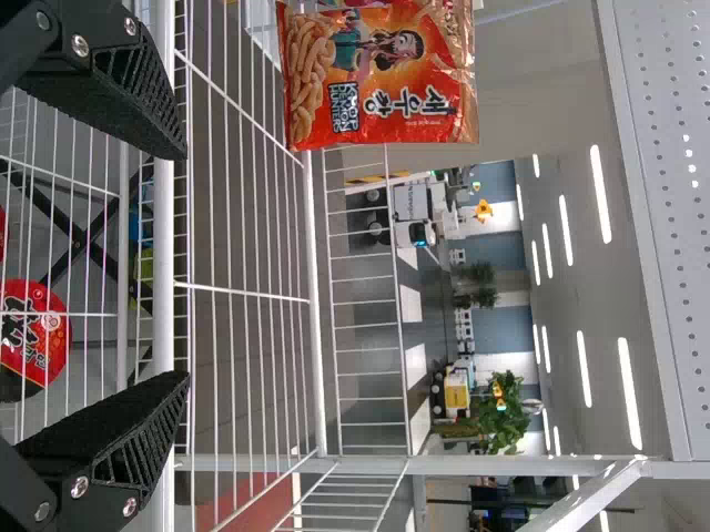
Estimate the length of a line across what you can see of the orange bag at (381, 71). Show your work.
Physical span ≈ 20.3 cm
Edges: (284, 75), (472, 68)
Span in the image = sqrt((472 - 284)^2 + (75 - 68)^2) = 188 px
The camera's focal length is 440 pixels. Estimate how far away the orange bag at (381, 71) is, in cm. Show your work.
Depth = focal length * physical span / span in the image = 440 * 20.3 / 188 = 47.5 cm
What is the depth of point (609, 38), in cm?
46.0
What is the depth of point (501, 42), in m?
1.498
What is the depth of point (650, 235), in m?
0.422
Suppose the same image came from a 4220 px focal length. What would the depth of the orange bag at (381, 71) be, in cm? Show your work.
Depth = focal length * physical span / span in the image = 4220 * 20.3 / 188 = 455.7 cm
